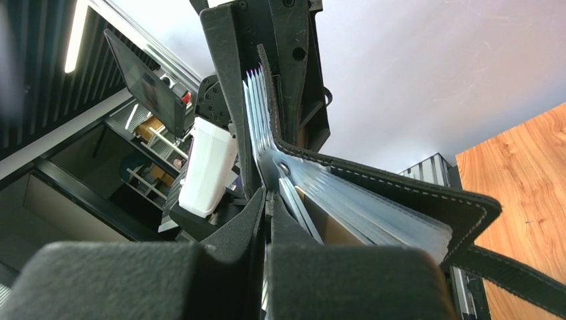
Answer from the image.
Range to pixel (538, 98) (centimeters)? 50.8 cm.
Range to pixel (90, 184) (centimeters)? 399.9 cm.
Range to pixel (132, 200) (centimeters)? 418.7 cm.
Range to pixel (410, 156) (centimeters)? 66.8 cm.
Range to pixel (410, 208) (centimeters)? 10.5 cm.
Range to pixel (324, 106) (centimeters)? 21.2 cm.
